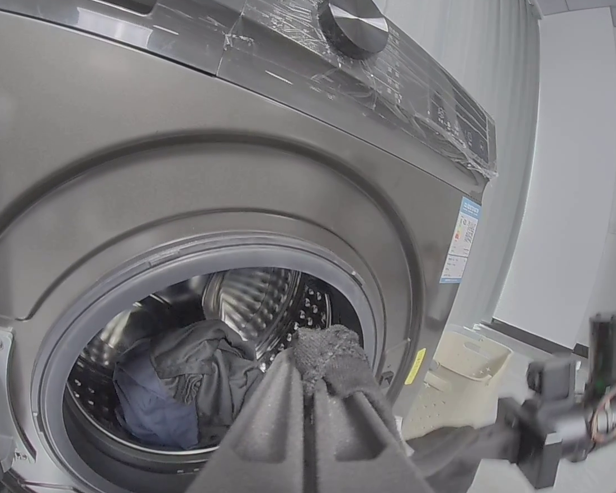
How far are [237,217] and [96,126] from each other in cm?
10.4

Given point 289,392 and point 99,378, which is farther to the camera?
point 99,378

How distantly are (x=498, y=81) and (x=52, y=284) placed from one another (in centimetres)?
207.6

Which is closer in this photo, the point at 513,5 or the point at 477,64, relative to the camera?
the point at 477,64

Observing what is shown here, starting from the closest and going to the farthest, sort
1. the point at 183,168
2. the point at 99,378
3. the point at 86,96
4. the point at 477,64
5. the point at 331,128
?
the point at 86,96
the point at 183,168
the point at 331,128
the point at 99,378
the point at 477,64

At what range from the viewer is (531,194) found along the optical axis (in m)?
1.986

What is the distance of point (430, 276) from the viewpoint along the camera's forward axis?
32.9 cm

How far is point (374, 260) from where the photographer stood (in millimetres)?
279

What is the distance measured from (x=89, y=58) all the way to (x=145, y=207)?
0.090 metres

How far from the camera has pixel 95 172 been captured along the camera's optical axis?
0.445ft

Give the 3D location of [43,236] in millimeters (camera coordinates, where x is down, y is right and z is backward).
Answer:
(1, -149, -130)

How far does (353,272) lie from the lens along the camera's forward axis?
0.844ft

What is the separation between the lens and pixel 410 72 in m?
0.222

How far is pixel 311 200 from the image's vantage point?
0.724 feet

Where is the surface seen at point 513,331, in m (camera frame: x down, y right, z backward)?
(0.732, 1.627, -2.031)

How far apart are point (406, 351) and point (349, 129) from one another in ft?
0.933

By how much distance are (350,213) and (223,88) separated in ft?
0.470

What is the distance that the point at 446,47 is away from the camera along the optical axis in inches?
41.01

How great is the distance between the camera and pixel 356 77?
18.5 centimetres

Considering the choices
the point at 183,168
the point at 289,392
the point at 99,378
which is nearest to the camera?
the point at 289,392

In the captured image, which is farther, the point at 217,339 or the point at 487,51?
the point at 487,51

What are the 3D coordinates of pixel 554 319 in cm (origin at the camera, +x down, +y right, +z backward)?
(62.3, 185.0, -180.5)

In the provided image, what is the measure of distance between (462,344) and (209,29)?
1.141m
